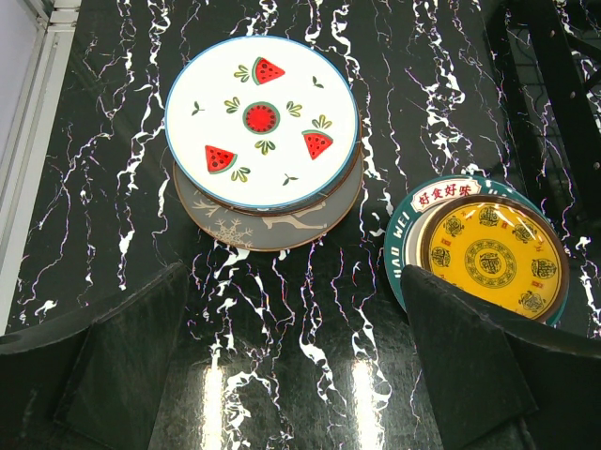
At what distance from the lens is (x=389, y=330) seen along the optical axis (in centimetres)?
38.6

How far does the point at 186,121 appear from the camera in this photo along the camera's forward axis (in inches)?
15.37

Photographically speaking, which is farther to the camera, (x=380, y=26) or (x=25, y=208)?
(x=380, y=26)

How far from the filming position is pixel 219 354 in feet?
1.222

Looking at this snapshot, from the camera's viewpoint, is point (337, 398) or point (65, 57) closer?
point (337, 398)

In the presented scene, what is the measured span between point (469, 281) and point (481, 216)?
78 millimetres

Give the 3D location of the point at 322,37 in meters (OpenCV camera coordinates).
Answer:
(0.030, -0.275, 0.521)

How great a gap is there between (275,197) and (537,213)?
294mm

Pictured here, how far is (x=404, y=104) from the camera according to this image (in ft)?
1.591

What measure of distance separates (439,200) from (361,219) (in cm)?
9.4

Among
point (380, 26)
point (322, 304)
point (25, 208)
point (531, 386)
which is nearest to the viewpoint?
point (531, 386)

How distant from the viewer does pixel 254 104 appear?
408 mm

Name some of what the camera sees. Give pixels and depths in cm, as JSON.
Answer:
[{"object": "watermelon plate", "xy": [263, 122], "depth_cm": 40.4}]

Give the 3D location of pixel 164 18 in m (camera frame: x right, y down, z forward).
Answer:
(-0.198, -0.304, 0.524)

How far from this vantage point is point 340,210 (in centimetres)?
39.8

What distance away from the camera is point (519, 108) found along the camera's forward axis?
0.489 m

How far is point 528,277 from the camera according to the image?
0.388 metres

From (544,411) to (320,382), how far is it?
0.327 metres
